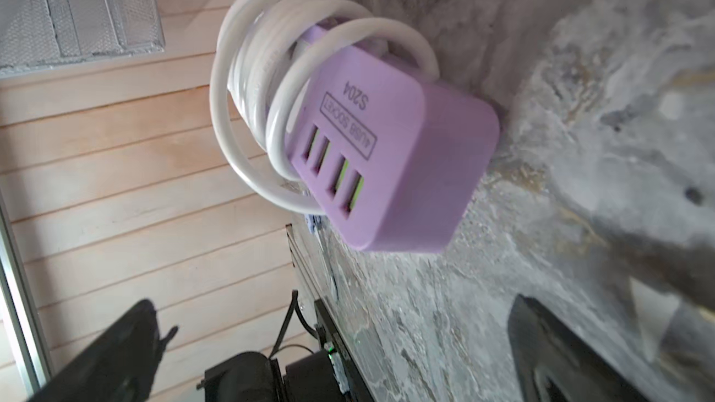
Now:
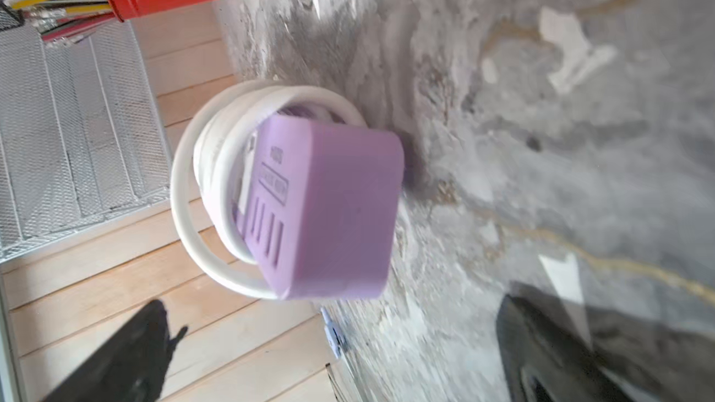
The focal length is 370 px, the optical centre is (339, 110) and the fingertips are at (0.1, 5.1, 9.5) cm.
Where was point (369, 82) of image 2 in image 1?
[461, 31]
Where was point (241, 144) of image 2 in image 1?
[311, 68]
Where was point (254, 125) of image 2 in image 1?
[328, 52]
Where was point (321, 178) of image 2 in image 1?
[425, 150]
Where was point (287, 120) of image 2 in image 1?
[382, 68]
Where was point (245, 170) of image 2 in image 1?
[301, 91]
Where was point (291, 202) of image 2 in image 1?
[381, 162]
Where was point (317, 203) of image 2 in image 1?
[415, 174]
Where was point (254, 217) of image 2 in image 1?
[309, 144]
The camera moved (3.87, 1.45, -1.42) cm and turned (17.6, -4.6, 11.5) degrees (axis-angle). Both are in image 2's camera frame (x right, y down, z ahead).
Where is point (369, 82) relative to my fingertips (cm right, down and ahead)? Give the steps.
In image 1: (461, 31)
Lens distortion: small
Without the rotation = (461, 31) rotated by (-17.6, 4.6, -11.5) degrees = (484, 119)
Shift in x = 484 - 369 = 115 px
Pixels from centre = 484 - 339 = 145 px
Depth = (focal length · move right - pixels from centre · move ahead) / shift = (370 · 3.87 - 145 · (-1.42)) / 115 = (1431.9 - (-205.9)) / 115 = 1637.8 / 115 = 14.2 cm
Right of the camera = (x - centre x) · depth / focal length = (369 - 339) · 14.2 / 370 = 1.2 cm
Down from the camera = (y - centre y) · depth / focal length = (82 - 110) · 14.2 / 370 = -1.1 cm
From the fingertips = (right, down, depth) - fingertips = (1.2, -1.1, 14.2) - (0.1, 5.1, 9.5) = (1.1, -6.2, 4.7) cm
Would closing now pinch that exact spot? no
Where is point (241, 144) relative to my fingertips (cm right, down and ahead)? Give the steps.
In image 1: (311, 68)
Lens distortion: small
Without the rotation = (311, 68) rotated by (-17.6, 4.6, -11.5) degrees = (344, 186)
Shift in x = 344 - 241 = 103 px
Pixels from centre = 344 - 339 = 5 px
Depth = (focal length · move right - pixels from centre · move ahead) / shift = (370 · 3.87 - 5 · (-1.42)) / 103 = (1431.9 - (-7.1)) / 103 = 1439 / 103 = 14.0 cm
Right of the camera = (x - centre x) · depth / focal length = (241 - 339) · 14.0 / 370 = -3.7 cm
Down from the camera = (y - centre y) · depth / focal length = (144 - 110) · 14.0 / 370 = 1.3 cm
From the fingertips = (right, down, depth) - fingertips = (-3.7, 1.3, 14.0) - (0.1, 5.1, 9.5) = (-3.8, -3.8, 4.5) cm
Would closing now pinch that exact spot? no
